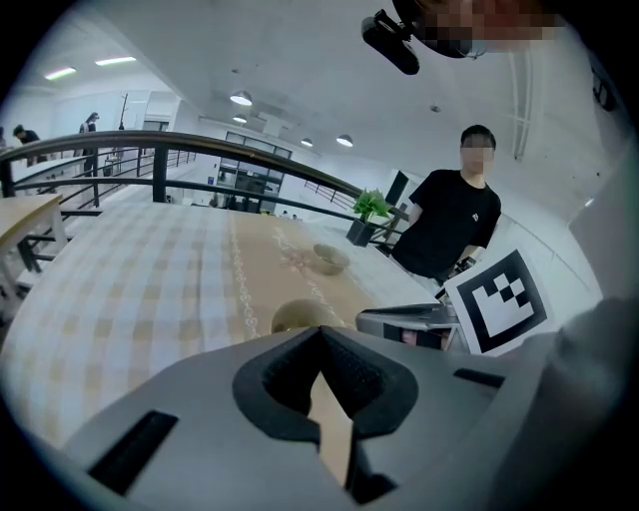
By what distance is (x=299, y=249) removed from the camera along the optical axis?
487 mm

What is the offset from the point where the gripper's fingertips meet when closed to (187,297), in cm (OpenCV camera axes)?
(-21.8, 2.2, 8.4)

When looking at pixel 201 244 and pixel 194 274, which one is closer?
pixel 194 274

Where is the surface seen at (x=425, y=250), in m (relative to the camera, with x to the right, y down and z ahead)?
(0.532, -0.007, 0.647)

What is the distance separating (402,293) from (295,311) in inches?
17.31

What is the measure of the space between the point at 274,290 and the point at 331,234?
528 millimetres

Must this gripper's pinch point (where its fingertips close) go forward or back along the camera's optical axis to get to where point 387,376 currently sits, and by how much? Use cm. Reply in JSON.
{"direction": "back", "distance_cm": 6.2}

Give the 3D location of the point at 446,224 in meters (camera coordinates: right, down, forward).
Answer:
(0.606, -0.128, 0.573)

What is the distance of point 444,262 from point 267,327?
31.70 inches

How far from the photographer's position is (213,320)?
0.613ft

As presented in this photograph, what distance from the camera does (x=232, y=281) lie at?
265 millimetres

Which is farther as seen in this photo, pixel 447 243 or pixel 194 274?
pixel 447 243

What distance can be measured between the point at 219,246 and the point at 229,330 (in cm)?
23.2

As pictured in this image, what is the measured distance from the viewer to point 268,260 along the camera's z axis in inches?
14.54

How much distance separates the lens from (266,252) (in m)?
0.398

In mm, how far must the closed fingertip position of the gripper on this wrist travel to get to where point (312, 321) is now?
129

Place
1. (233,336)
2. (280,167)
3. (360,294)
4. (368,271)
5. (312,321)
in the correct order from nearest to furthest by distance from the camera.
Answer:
(233,336) → (312,321) → (360,294) → (368,271) → (280,167)

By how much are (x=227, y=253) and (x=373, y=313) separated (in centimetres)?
33.4

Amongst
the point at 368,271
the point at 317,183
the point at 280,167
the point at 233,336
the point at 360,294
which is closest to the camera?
the point at 233,336

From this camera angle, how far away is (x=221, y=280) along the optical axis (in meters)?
0.256

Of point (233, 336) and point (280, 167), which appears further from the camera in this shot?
point (280, 167)

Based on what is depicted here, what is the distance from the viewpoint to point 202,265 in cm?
26.3

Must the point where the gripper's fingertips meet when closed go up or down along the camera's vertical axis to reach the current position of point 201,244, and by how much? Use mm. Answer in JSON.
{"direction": "up", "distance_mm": 71}

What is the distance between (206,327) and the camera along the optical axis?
17.3 centimetres

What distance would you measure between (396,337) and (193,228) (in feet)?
1.653

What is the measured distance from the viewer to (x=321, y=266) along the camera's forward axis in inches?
15.61

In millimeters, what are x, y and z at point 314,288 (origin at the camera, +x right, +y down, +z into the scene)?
(-8, 88, 346)
